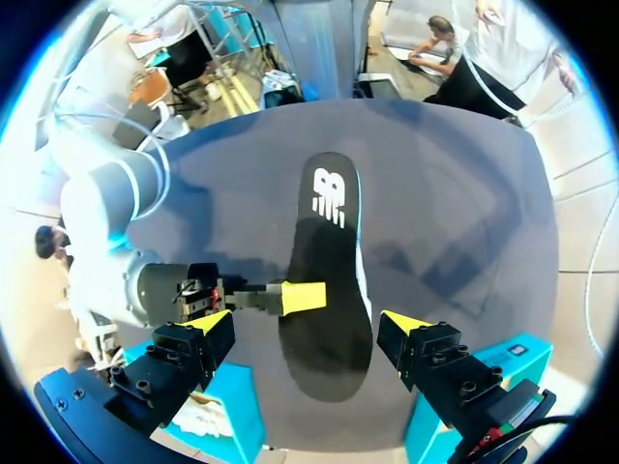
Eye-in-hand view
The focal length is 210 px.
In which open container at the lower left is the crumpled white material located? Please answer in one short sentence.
The crumpled white material is in the blue box.
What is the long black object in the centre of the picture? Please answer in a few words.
A black insole-shaped item
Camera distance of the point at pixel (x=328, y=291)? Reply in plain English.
Depth: 173mm.
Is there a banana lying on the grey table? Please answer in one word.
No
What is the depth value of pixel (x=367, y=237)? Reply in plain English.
It's 387mm away.
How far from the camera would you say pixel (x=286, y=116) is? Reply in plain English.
439mm or so.
